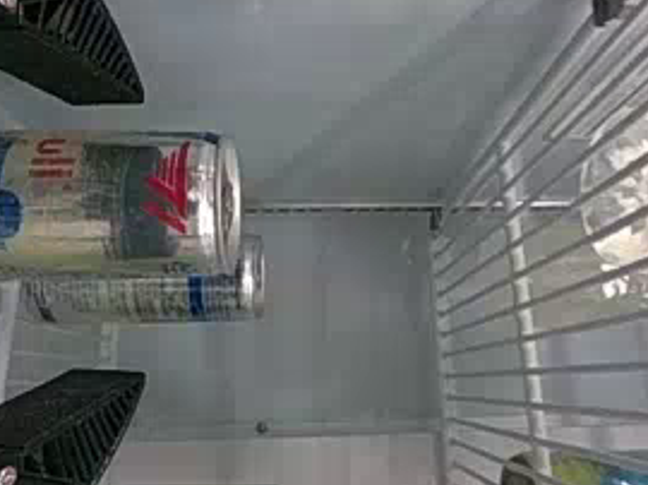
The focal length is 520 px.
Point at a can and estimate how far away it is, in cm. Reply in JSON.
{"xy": [27, 205], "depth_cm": 16.1}
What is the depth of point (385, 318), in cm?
46.3
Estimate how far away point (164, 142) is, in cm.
17.2
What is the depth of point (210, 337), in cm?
45.2
